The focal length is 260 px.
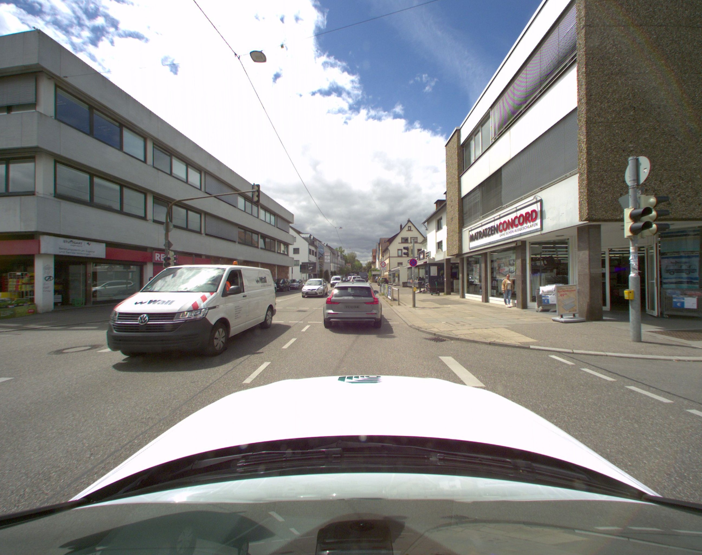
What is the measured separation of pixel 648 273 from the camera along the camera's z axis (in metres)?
8.19

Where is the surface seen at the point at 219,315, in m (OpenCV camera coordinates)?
(-2.82, 0.82, 5.44)

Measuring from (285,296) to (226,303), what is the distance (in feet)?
57.4

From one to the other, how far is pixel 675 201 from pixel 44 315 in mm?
22976

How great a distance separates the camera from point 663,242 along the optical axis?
27.9 feet

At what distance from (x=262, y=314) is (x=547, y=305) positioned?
1083 centimetres

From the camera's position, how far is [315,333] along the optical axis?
748cm

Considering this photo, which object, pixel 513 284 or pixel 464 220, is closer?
pixel 513 284

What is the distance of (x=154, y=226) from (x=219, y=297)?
15.6 meters

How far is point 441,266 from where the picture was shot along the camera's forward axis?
955 inches

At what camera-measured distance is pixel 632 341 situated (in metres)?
5.52

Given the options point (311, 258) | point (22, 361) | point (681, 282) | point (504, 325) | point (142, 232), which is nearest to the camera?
point (22, 361)

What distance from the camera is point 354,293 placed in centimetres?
941

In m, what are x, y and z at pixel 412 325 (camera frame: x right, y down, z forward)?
(1.87, 1.59, 8.65)

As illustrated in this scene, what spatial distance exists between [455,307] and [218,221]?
22.2 metres

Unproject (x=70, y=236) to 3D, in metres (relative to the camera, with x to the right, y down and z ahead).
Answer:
(-14.08, -1.91, 12.98)

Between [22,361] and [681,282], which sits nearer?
[22,361]

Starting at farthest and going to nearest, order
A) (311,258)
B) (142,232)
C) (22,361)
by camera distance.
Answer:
(311,258) → (142,232) → (22,361)

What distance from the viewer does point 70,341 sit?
701 cm

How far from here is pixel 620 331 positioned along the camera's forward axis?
252 inches

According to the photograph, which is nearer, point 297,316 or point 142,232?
point 297,316

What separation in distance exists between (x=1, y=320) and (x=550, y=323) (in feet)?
66.4

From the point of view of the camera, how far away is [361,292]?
938 cm
